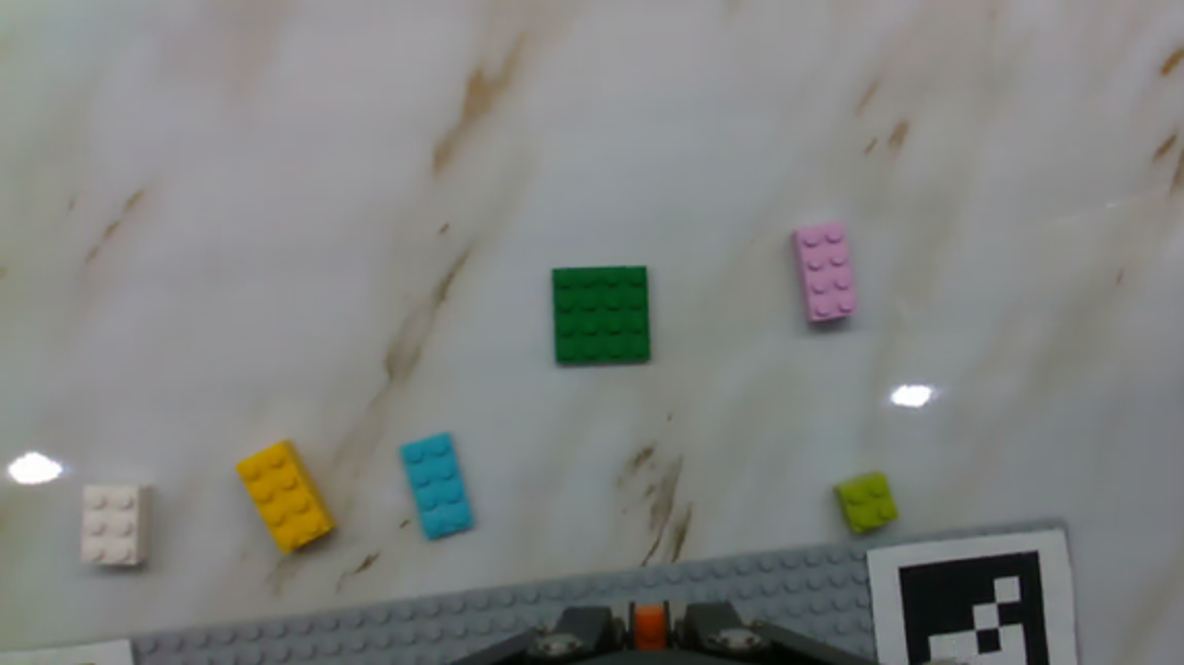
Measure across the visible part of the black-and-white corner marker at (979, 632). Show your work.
Physical span: about 7.1 cm
Opposite edges: (876, 643), (1072, 623)
Span in pixels = sqrt((1072 - 876)^2 + (643 - 623)^2) = 197 px
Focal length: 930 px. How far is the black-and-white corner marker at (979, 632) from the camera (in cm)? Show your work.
Distance from the camera = focal length * physical span / span in pixels = 930 * 7.1 / 197 = 33.5 cm
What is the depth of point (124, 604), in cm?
29.7
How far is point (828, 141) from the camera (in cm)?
32.4
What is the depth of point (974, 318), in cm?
32.9
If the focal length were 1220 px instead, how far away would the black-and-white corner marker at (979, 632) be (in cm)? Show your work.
Distance from the camera = focal length * physical span / span in pixels = 1220 * 7.1 / 197 = 44.0 cm
